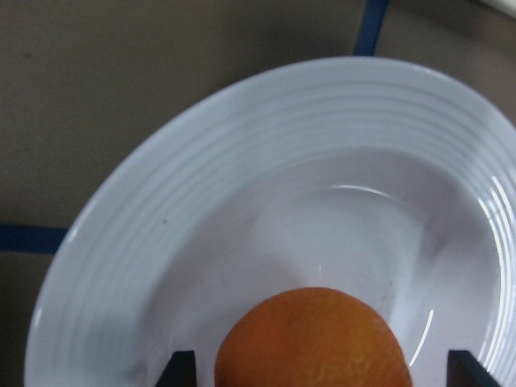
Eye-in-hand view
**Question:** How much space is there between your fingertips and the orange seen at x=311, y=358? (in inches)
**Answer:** About 0.5 in

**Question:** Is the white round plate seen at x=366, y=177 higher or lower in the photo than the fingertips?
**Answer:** Higher

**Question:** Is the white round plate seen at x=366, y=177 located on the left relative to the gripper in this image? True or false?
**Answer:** False

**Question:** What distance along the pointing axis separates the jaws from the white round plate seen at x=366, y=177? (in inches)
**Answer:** About 1.3 in

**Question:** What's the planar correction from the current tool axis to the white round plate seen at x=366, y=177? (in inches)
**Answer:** Right by 1.0 in, up by 2.8 in

